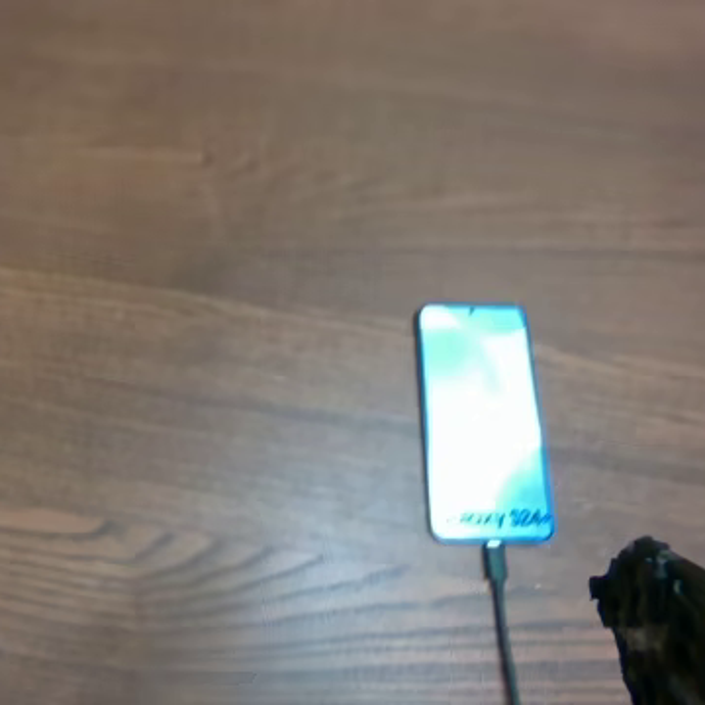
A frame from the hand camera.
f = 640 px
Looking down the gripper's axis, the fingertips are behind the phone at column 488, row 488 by 24.9 centimetres.
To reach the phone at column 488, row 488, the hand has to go right.
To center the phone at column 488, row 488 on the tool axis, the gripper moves 14.2 centimetres to the right and 17.8 centimetres down.
